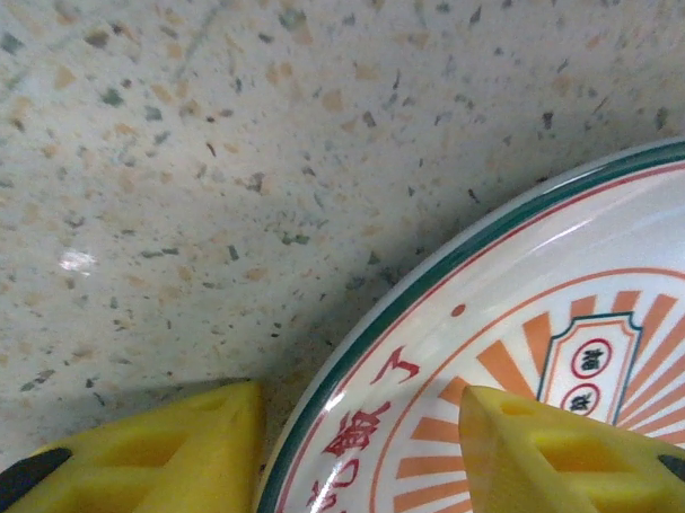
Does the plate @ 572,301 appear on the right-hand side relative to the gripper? Yes.
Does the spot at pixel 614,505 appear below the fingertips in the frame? Yes.
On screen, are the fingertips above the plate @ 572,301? No.
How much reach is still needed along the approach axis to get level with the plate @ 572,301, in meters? 0.012
